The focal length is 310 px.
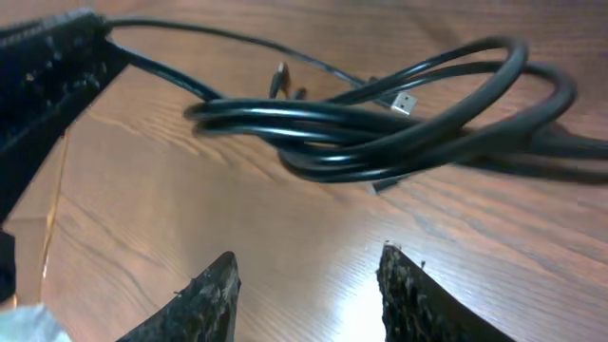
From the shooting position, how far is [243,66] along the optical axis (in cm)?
40.5

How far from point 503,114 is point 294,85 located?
8.33 inches

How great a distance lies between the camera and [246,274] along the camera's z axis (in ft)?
1.243

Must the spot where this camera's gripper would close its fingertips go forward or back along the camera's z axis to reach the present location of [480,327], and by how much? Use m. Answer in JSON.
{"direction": "back", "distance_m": 0.039}

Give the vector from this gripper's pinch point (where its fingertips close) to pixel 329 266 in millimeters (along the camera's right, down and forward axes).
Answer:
(29, 65, 224)

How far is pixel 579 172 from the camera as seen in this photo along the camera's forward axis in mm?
216

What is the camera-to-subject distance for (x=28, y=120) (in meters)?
0.086

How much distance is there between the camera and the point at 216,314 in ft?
0.239

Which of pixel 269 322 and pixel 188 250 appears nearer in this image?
pixel 269 322

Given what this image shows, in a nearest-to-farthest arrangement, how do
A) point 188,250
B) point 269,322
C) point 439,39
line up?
point 439,39 < point 269,322 < point 188,250

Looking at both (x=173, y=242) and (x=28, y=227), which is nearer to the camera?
(x=173, y=242)

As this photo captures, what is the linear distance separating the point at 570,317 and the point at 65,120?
1.020ft

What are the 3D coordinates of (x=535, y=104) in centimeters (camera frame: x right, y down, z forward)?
(17.6, -4.8, 22.9)

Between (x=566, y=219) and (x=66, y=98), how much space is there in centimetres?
29.5

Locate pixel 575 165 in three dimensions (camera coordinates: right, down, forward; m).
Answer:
(0.196, -0.003, 0.218)

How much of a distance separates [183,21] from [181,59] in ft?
0.203

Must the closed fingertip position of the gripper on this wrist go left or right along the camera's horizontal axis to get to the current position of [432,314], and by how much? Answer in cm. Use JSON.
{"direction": "right", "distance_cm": 2.6}

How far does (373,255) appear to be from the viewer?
0.293 m

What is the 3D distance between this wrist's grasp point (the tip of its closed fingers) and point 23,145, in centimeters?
8.9

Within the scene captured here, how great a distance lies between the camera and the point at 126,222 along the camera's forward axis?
53.5 cm

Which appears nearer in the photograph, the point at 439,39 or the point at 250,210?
the point at 439,39

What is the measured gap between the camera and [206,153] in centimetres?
43.3

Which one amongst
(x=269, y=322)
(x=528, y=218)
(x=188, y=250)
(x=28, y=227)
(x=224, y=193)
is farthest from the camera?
(x=28, y=227)

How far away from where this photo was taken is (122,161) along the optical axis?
0.559 m

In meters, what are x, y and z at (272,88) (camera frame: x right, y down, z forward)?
(-0.035, -0.097, 0.372)

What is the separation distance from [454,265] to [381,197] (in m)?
0.084

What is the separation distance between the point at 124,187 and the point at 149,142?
0.105 m
